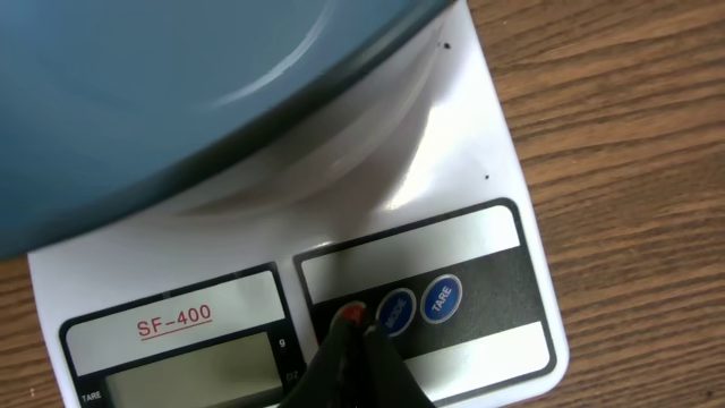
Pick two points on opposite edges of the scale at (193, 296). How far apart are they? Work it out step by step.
Real span ≈ 15.1 cm
Edge pixels: (48, 346), (525, 189)
Apparent span = sqrt((525 - 48)^2 + (346 - 189)^2) = 502 px
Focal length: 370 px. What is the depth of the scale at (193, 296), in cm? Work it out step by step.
Depth = focal length * real span / apparent span = 370 * 15.1 / 502 = 11.1 cm
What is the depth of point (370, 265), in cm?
11.0
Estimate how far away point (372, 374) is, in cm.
6.5
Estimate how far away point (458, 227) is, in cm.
11.0
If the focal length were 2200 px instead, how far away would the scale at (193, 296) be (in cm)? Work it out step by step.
Depth = focal length * real span / apparent span = 2200 * 15.1 / 502 = 66.2 cm
